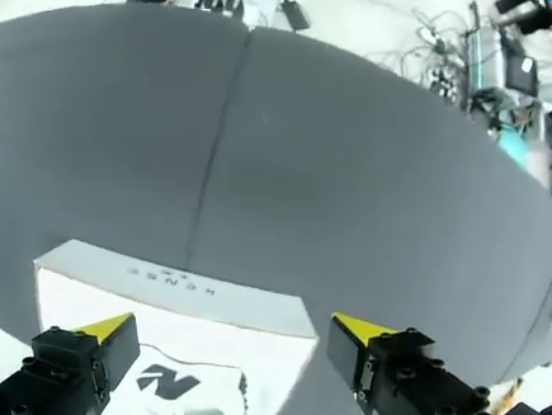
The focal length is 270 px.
Input: Figure out whether the surface at (339, 39) or the white shoebox at (178, 288) is nearer the camera.
Output: It's the white shoebox at (178, 288).
Input: What's the distance to the surface at (377, 317) from the camera position?
Output: Roughly 16.6 inches.
Input: What's the range from the camera to the shoe at (190, 390)?
Output: The depth is 12.7 inches.
Input: Say the depth of the surface at (243, 301).
Output: 13.2 inches.
Input: Now find how far the shoe at (190, 390) is from the white shoebox at (178, 288).
Output: Straight line: 6.9 inches.
